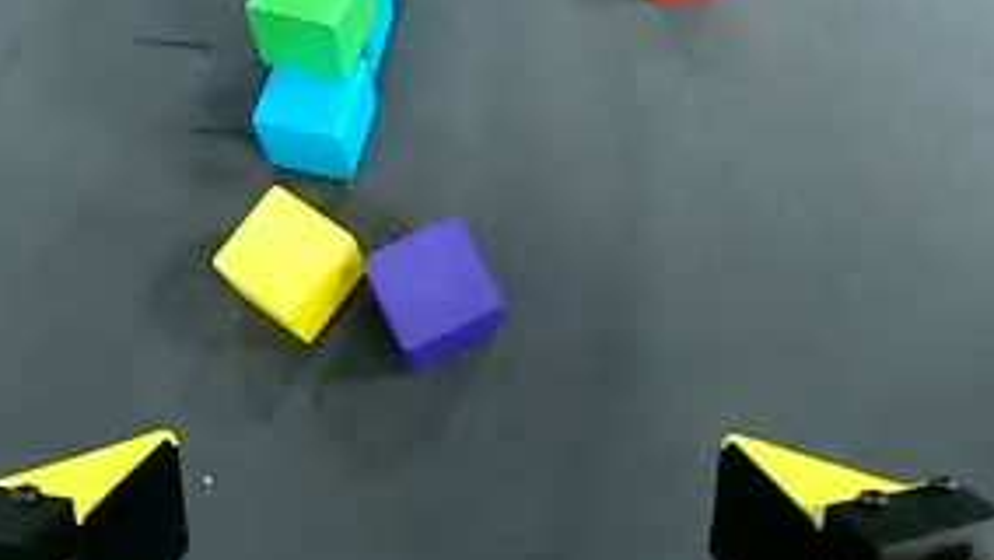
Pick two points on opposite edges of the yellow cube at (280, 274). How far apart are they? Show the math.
Real span: about 3.2 cm
Edges: (257, 307), (324, 217)
Apparent span = sqrt((324 - 257)^2 + (307 - 217)^2) = 112 px
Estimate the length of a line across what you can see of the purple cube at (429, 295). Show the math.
Real span: about 3.1 cm
Edges: (385, 316), (486, 269)
Apparent span = sqrt((486 - 385)^2 + (316 - 269)^2) = 111 px
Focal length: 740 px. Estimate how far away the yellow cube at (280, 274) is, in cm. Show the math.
Depth = focal length * real span / apparent span = 740 * 3.2 / 112 = 21.1 cm
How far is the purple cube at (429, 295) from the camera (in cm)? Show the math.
Depth = focal length * real span / apparent span = 740 * 3.1 / 111 = 20.7 cm
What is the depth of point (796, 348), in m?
0.22
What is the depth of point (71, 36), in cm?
27.8
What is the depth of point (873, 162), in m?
0.25
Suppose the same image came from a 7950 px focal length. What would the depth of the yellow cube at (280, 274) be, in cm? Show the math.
Depth = focal length * real span / apparent span = 7950 * 3.2 / 112 = 227.1 cm
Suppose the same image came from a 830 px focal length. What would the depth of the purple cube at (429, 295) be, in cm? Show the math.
Depth = focal length * real span / apparent span = 830 * 3.1 / 111 = 23.2 cm
